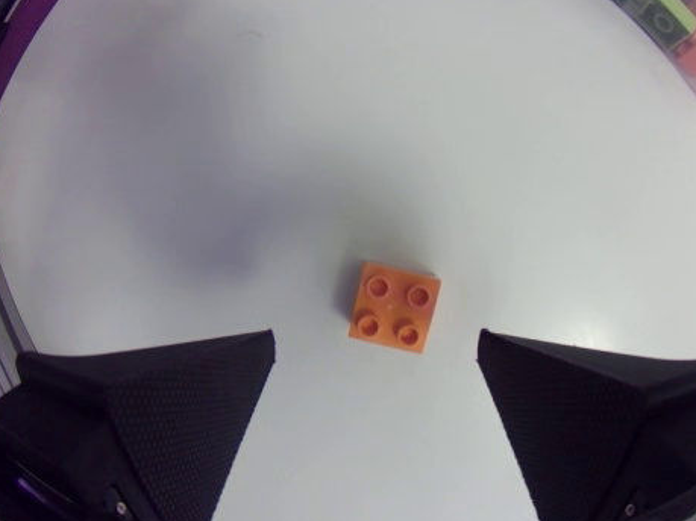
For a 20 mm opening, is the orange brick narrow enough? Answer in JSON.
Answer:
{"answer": false}
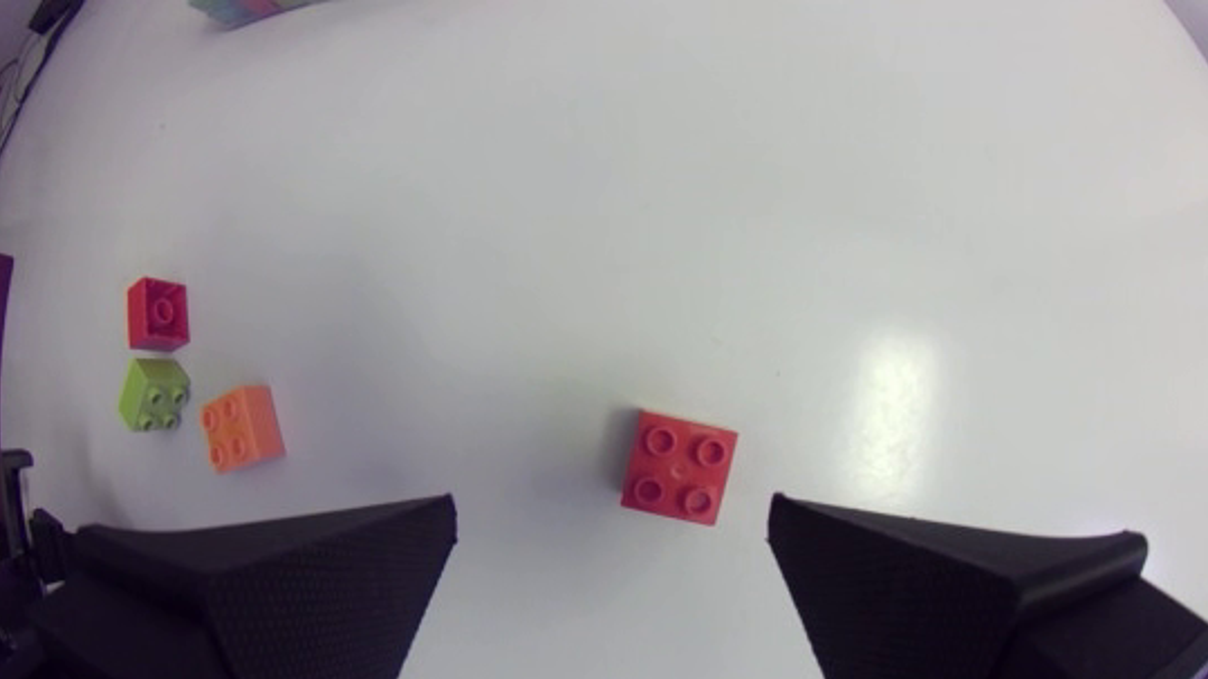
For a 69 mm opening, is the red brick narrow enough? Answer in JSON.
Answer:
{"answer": true}
